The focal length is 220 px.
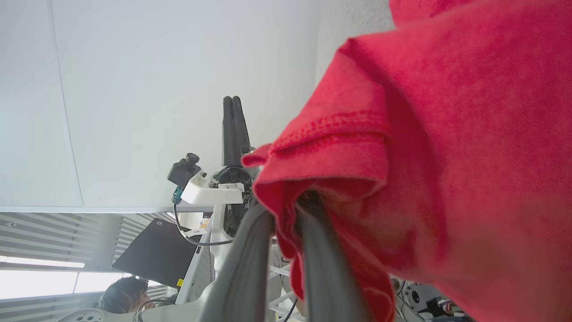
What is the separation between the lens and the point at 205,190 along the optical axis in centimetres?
26.6

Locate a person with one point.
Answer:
(123, 289)

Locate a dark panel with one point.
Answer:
[156, 255]
